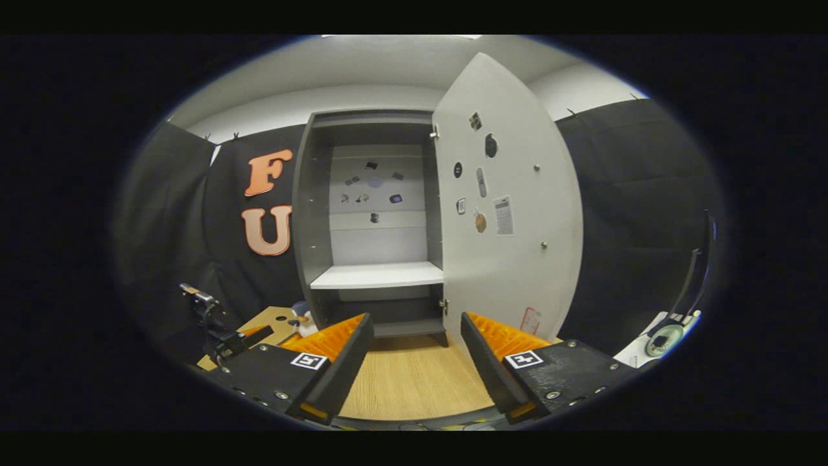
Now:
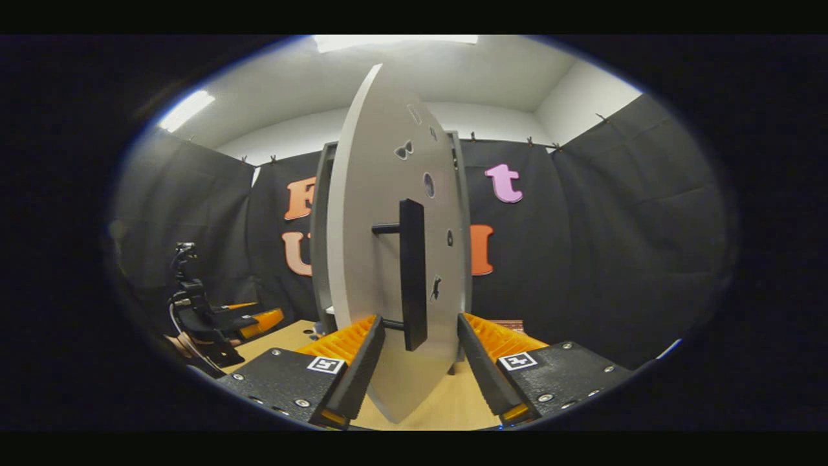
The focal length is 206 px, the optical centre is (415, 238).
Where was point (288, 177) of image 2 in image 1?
[250, 152]
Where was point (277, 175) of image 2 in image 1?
[239, 151]
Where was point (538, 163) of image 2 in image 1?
hidden
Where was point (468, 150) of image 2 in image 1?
hidden
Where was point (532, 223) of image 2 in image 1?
hidden
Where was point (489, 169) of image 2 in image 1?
hidden
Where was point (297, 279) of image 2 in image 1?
[261, 261]
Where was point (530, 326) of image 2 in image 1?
hidden
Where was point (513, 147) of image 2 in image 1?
hidden
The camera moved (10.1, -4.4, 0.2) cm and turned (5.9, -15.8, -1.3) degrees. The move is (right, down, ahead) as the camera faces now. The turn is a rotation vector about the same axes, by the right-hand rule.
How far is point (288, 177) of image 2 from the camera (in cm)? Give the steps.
In image 1: (250, 152)
Lens distortion: too large to triangulate
Depth: about 89.0 cm
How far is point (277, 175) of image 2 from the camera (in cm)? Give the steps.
In image 1: (239, 151)
Lens distortion: too large to triangulate
Depth: about 89.4 cm
